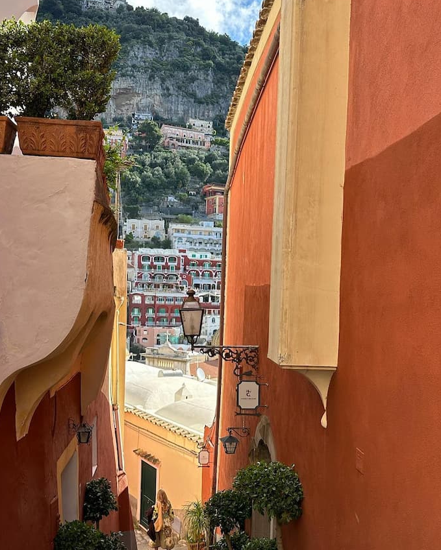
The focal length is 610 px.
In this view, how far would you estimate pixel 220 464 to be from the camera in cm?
1133

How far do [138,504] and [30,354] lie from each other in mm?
15368

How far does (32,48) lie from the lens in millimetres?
4159

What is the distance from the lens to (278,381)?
604 centimetres

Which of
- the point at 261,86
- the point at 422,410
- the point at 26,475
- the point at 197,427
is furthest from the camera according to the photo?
the point at 197,427

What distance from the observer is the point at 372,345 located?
3336 mm

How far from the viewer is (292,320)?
3.95 meters

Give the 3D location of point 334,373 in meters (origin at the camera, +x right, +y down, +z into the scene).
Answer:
(0.76, 0.65, 3.99)

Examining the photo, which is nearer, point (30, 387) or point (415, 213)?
point (415, 213)

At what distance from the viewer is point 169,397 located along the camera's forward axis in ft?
67.5

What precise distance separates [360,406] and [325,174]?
154 centimetres

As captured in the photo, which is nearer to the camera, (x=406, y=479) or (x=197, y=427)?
(x=406, y=479)

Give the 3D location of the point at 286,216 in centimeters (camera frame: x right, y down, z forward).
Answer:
(43, -38, 400)

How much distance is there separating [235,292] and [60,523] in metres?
5.61

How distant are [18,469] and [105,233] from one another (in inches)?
84.8

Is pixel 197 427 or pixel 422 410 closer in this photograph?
pixel 422 410

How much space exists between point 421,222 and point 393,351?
0.67m

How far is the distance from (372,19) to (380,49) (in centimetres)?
28

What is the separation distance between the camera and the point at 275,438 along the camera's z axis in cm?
608

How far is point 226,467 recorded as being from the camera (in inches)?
404

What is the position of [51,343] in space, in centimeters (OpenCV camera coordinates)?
(-105, 43, 371)

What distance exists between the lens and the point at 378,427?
3183 millimetres

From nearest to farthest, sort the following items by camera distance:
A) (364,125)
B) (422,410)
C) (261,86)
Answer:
1. (422,410)
2. (364,125)
3. (261,86)
